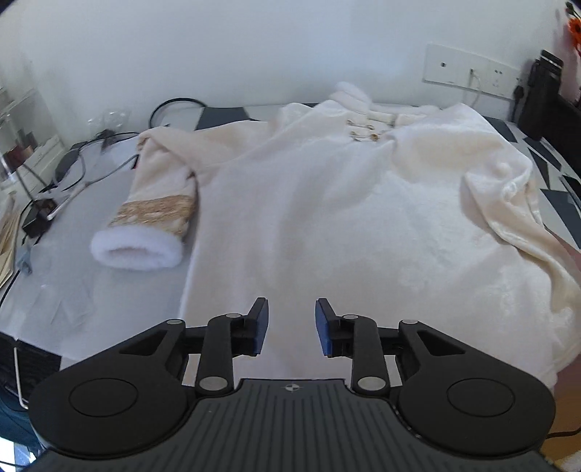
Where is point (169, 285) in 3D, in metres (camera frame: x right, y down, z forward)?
(-0.128, 0.049, 0.261)

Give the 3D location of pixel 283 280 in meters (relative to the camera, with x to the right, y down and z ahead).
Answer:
(-0.008, 0.039, 0.254)

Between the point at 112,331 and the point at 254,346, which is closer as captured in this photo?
the point at 254,346

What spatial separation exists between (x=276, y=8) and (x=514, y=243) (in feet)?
1.799

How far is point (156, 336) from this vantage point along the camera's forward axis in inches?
3.20

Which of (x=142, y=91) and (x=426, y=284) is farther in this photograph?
(x=142, y=91)

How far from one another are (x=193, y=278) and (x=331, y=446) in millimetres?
237

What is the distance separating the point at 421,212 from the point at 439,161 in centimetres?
9.1

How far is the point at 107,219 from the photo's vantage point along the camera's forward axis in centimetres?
32.5

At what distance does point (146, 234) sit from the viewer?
0.828 ft

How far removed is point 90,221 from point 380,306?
401 mm

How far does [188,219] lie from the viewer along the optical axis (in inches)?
11.97

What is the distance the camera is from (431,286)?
24.0 centimetres

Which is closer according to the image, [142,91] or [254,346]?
[254,346]

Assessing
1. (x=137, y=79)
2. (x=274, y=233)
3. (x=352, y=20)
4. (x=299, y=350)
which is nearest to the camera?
(x=299, y=350)

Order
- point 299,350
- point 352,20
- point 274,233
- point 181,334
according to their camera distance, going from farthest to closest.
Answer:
point 352,20, point 274,233, point 299,350, point 181,334

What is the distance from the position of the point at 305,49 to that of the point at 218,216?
0.388 m

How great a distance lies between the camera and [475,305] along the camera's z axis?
0.222 m

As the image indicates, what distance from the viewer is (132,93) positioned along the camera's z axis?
0.462 meters

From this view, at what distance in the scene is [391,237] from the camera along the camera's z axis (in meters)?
0.280

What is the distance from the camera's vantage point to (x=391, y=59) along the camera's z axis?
447mm

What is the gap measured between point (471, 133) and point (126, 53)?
651 mm

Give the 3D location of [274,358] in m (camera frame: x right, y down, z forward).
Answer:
(-0.014, 0.099, 0.208)
